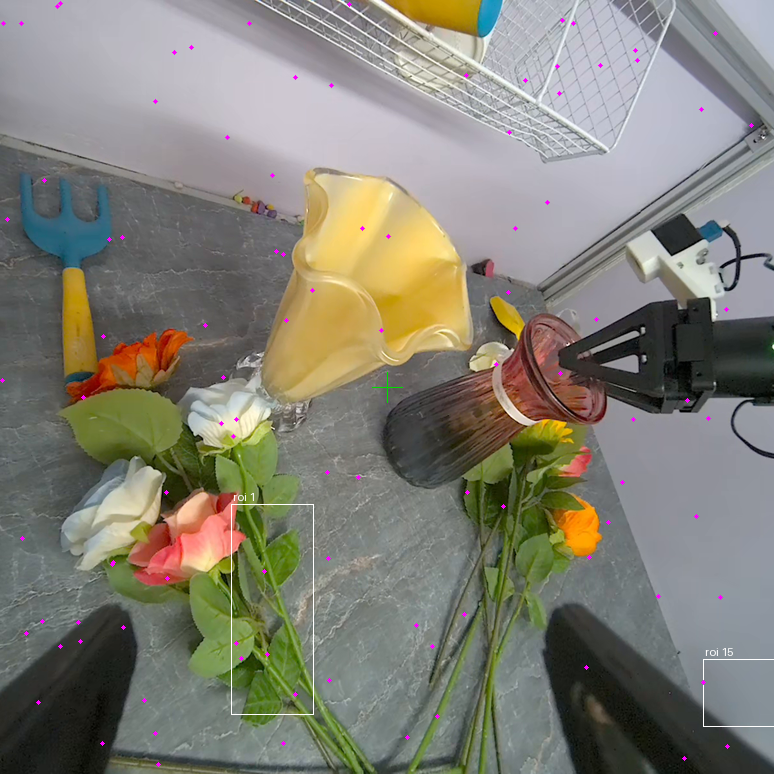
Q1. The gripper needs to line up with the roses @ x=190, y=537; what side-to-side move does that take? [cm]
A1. left by 10.2

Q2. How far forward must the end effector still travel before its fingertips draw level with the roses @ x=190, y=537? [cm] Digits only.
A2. 17.2

